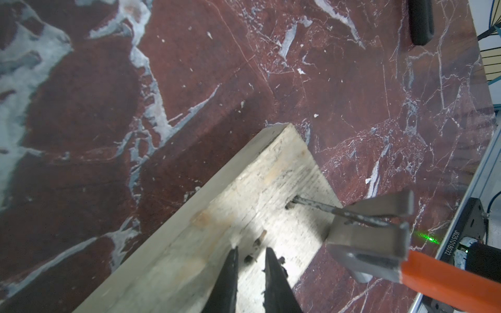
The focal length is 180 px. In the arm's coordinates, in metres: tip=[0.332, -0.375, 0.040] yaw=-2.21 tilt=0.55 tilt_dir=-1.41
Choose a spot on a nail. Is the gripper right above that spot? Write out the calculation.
Nail: pixel (320, 207)
Spot straight below the gripper: (245, 248)
Offset right in the image ≈ 0.048 m
Offset up in the image ≈ 0.017 m
Image right, in the arm's axes = (cos(yaw), sin(yaw)) = (cos(-2.21), sin(-2.21)) = (-0.597, -0.803)
Image up, in the arm's axes = (-sin(yaw), cos(yaw)) = (0.803, -0.597)
Move = offset right · image right + offset up · image up = 0.048 · (-0.597, -0.803) + 0.017 · (0.803, -0.597) = (-0.015, -0.049) m
Target = tip + move = (0.332, -0.375) + (-0.015, -0.049) = (0.317, -0.424) m
Distance to move = √((-0.015)² + (-0.049)²) = 0.051 m
Lined up (within 0.02 m)? 0.051 ≥ 0.02, so no
